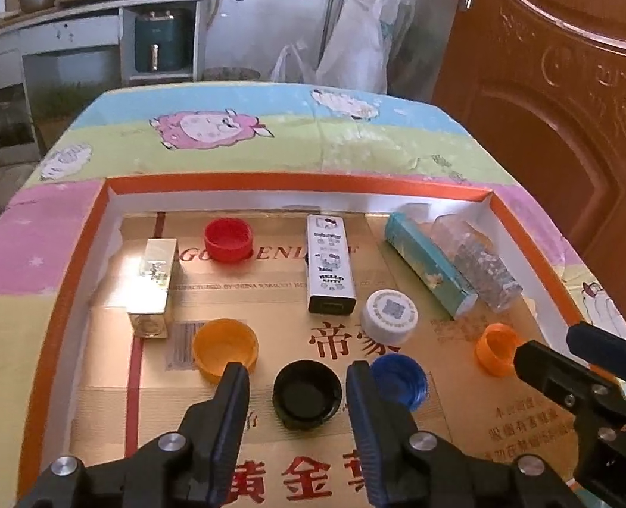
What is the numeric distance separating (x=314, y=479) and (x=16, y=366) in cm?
16.1

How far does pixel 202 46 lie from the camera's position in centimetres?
137.6

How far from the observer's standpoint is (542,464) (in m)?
0.061

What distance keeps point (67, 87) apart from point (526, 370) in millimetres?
2090

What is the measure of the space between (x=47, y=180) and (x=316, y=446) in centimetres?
30.7

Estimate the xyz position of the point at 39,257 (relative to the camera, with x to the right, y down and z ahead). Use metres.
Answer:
(-0.182, -0.001, 0.195)

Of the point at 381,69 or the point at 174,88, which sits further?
the point at 381,69

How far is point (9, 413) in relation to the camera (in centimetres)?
12.0

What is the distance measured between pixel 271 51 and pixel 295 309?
1896mm

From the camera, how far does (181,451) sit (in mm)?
69

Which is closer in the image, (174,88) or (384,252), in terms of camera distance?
(384,252)

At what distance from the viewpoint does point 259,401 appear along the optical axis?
6.10 inches

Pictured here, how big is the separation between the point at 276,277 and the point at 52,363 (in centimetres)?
13.2

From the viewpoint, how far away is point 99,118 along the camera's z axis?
36.9cm

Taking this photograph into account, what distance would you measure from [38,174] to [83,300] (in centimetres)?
19.4

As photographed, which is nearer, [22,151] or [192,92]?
[192,92]

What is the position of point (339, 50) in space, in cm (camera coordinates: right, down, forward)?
(11.1, -81.0, 128.9)

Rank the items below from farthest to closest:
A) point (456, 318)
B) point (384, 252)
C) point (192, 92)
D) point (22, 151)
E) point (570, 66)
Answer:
1. point (22, 151)
2. point (570, 66)
3. point (192, 92)
4. point (384, 252)
5. point (456, 318)

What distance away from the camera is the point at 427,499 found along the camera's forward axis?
0.194ft

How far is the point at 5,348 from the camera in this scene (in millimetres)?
143

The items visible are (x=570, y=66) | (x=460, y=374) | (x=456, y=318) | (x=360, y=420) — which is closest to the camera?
(x=360, y=420)

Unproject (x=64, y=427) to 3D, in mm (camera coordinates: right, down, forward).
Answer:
(-111, 76, 122)

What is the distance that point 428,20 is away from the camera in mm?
1280
